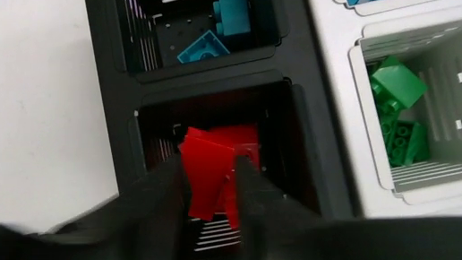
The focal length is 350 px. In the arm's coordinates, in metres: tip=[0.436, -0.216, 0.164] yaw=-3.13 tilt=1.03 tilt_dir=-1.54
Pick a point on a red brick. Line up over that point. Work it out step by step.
Red brick: at (205, 159)
Where the gripper would land: (205, 162)
Gap right in the picture ≈ 0.001 m
Gap up in the picture ≈ 0.001 m
Picture right, in the arm's axes = (cos(yaw), sin(yaw)) = (cos(-3.13), sin(-3.13)) = (-1.000, -0.012)
Picture up, in the arm's axes = (-sin(yaw), cos(yaw)) = (0.012, -1.000)
Move = gap right * picture right + gap up * picture up = 0.001 * (-1.000, -0.012) + 0.001 * (0.012, -1.000) = (-0.001, -0.001) m
New position = tip + move = (0.436, -0.216) + (-0.001, -0.001) = (0.435, -0.217) m
Distance to move = sqrt((-0.001)^2 + (-0.001)^2) = 0.001 m
Lined up before the move (within 0.02 m)? 0.001 < 0.02, so yes
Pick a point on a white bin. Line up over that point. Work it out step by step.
White bin: at (333, 39)
Where the gripper would land: (205, 162)
Gap right in the picture ≈ 0.061 m
Gap up in the picture ≈ 0.058 m
Picture right, in the arm's axes = (cos(yaw), sin(yaw)) = (cos(-3.13), sin(-3.13)) = (-1.000, -0.012)
Picture up, in the arm's axes = (-sin(yaw), cos(yaw)) = (0.012, -1.000)
Move = gap right * picture right + gap up * picture up = 0.061 * (-1.000, -0.012) + 0.058 * (0.012, -1.000) = (-0.060, -0.059) m
New position = tip + move = (0.436, -0.216) + (-0.060, -0.059) = (0.376, -0.275) m
Distance to move = sqrt((-0.060)^2 + (-0.059)^2) = 0.084 m
Lined up before the move (within 0.02 m)? 0.084 >= 0.02, so no
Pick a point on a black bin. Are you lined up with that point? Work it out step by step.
Black bin: at (200, 73)
Where the gripper would land: (205, 162)
Gap right in the picture ≈ -0.004 m
Gap up in the picture ≈ 0.042 m
Picture right, in the arm's axes = (cos(yaw), sin(yaw)) = (cos(-3.13), sin(-3.13)) = (-1.000, -0.012)
Picture up, in the arm's axes = (-sin(yaw), cos(yaw)) = (0.012, -1.000)
Move = gap right * picture right + gap up * picture up = -0.004 * (-1.000, -0.012) + 0.042 * (0.012, -1.000) = (0.005, -0.042) m
New position = tip + move = (0.436, -0.216) + (0.005, -0.042) = (0.441, -0.258) m
Distance to move = sqrt(0.005^2 + (-0.042)^2) = 0.042 m
Lined up (within 0.02 m)? 0.042 >= 0.02, so no
